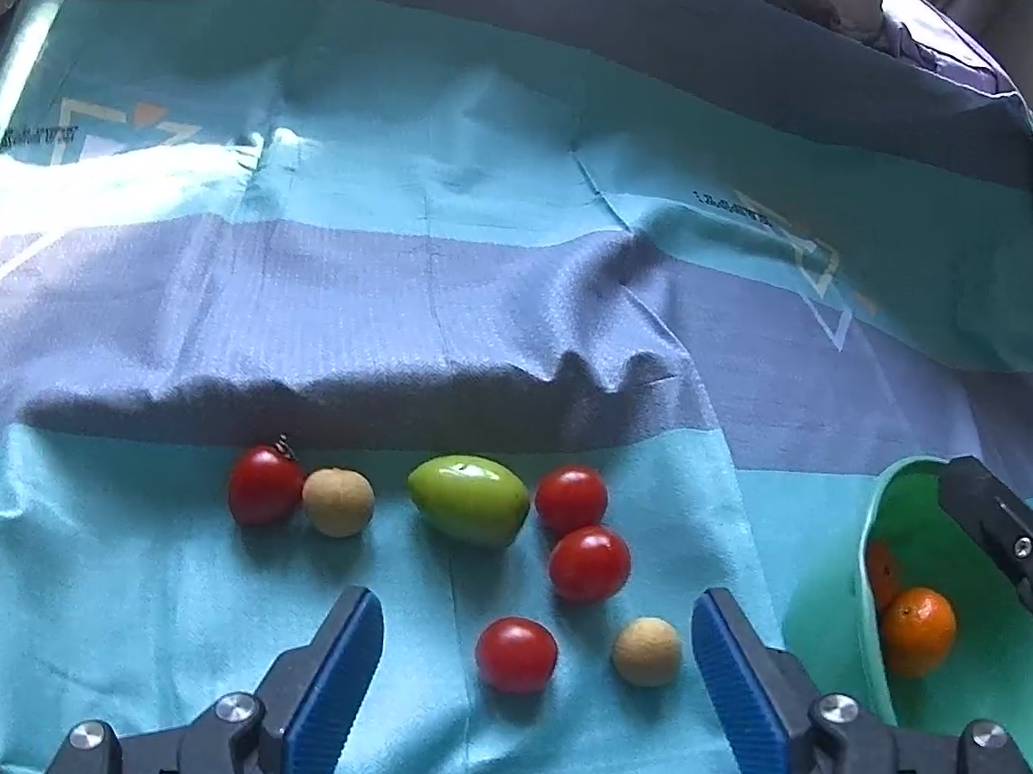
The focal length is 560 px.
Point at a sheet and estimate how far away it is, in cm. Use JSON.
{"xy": [380, 394], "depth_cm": 20.5}
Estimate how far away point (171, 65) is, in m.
0.273
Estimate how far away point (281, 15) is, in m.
0.292
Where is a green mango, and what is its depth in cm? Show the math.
Position in the image: (468, 499)
Endpoints: (413, 470), (523, 525)
Apparent span = √((523 - 413)² + (525 - 470)²) = 123 px
Actual span ≈ 4.5 cm
Distance = focal length × actual span / apparent span = 560 × 4.5 / 123 = 20.5 cm
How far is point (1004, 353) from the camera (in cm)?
48.2
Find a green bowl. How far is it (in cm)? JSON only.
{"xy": [986, 678], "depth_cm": 22.9}
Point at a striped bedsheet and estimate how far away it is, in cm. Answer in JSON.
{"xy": [451, 252], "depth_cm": 29.6}
